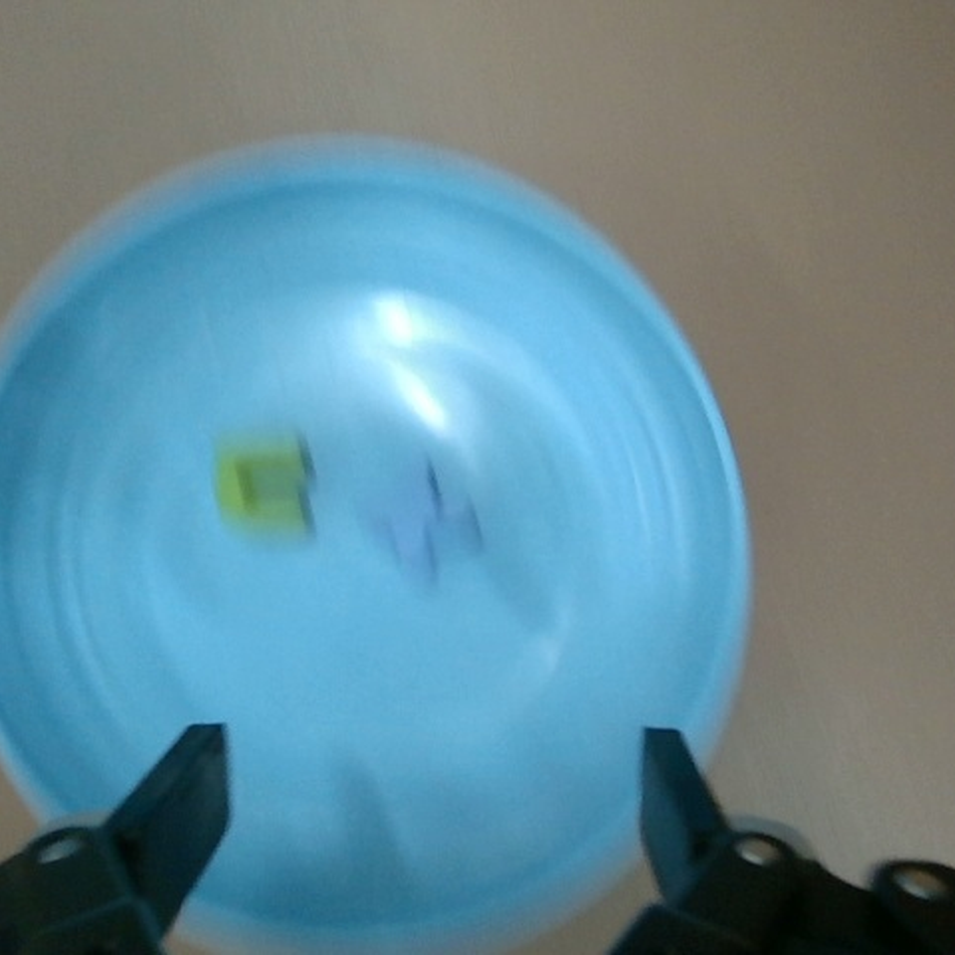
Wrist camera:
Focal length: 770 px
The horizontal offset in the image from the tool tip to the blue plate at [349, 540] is 1 in left.
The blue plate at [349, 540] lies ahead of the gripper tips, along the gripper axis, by 2 in.
